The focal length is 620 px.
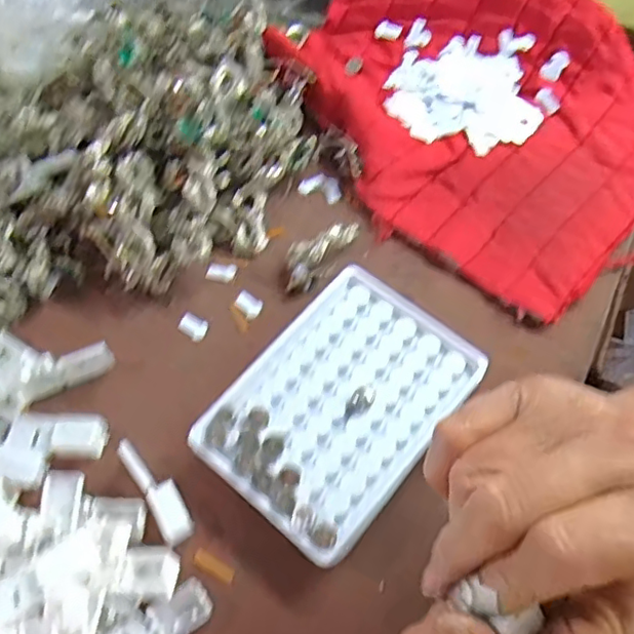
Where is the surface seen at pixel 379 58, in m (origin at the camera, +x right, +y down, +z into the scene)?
(0.046, -0.190, 0.458)

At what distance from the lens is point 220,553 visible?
31.0 centimetres

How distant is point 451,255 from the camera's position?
0.374m

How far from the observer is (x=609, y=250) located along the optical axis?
1.212ft

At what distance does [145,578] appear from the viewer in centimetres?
29.9

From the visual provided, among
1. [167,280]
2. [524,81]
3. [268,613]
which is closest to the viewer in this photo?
[268,613]

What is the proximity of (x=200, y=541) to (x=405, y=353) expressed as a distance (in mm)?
143

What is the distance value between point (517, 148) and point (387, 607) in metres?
0.288

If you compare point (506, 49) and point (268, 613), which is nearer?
point (268, 613)

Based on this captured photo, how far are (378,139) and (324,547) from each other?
0.832 feet

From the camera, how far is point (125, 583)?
30.0 centimetres

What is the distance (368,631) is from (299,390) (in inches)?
4.68

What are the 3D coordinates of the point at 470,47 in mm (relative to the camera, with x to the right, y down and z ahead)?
(107, -188, 434)

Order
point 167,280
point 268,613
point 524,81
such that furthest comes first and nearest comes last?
point 524,81 > point 167,280 > point 268,613

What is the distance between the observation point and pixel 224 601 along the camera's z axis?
0.979 ft

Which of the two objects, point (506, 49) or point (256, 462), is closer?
point (256, 462)

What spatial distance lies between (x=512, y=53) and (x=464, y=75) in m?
0.038

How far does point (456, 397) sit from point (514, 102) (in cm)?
22.0

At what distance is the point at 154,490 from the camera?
0.311 m

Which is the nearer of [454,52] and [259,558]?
[259,558]

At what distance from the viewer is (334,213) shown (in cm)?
40.3

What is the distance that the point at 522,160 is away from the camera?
15.55 inches

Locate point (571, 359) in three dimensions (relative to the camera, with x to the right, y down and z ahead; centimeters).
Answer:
(14.3, 2.4, 34.8)
